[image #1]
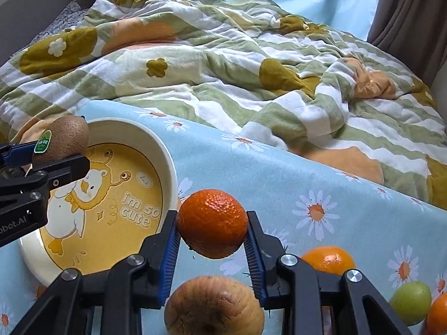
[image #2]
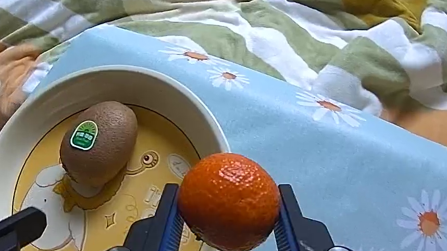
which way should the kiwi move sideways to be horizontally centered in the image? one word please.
right
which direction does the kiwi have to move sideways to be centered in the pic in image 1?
right
